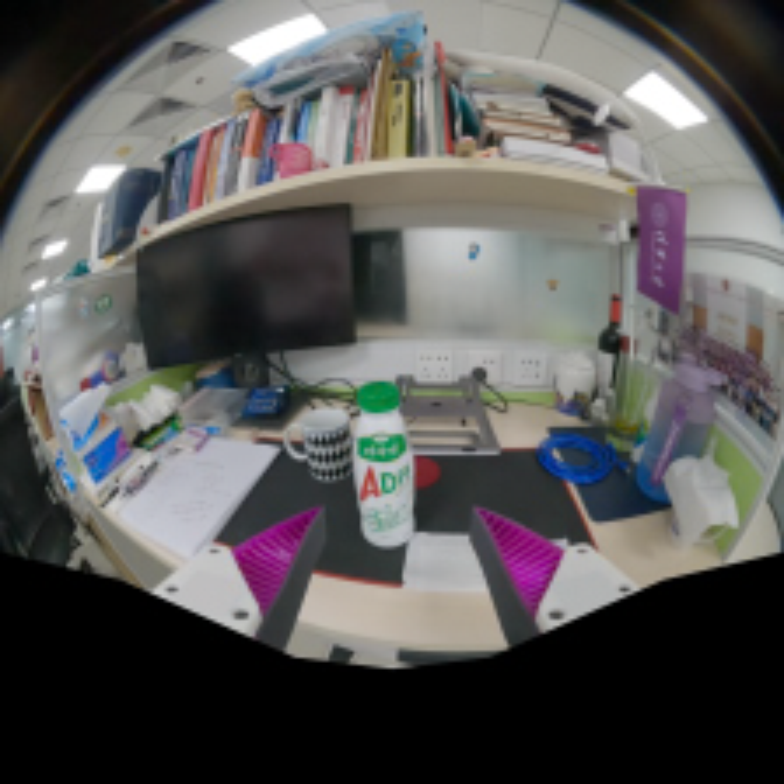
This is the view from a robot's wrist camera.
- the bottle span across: 5.7 centimetres
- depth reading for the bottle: 29.4 centimetres
